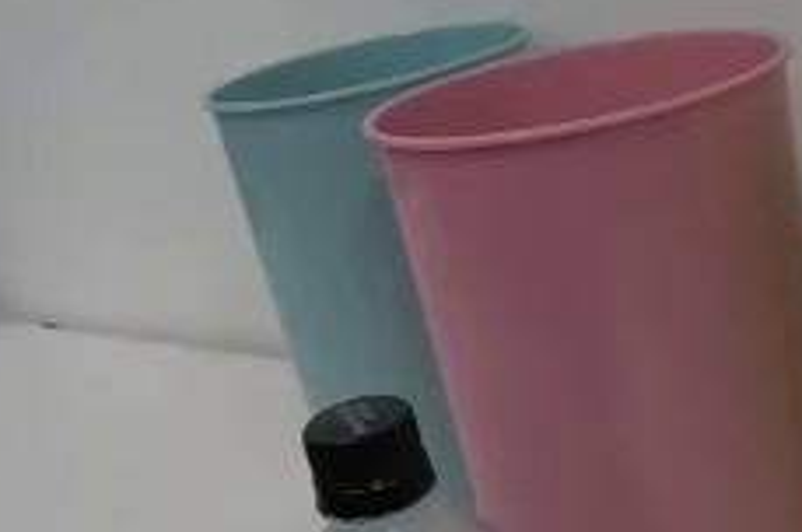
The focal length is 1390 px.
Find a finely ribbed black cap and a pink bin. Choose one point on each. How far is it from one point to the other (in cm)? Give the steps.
Finely ribbed black cap: pixel (355, 460), depth ≈ 34.7 cm
Pink bin: pixel (614, 295), depth ≈ 48.0 cm
Offset in the image plane ≈ 8.6 cm
Depth offset = 48.0 − 34.7 = 13.3 cm
Straight-line distance = √(offset in the image plane² + depth offset²) = √(8.6² + 13.3²) = 15.8 cm
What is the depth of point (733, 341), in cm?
50.2
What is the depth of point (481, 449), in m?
0.54
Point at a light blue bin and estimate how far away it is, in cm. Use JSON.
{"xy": [316, 201], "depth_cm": 62.8}
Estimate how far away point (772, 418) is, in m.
0.52
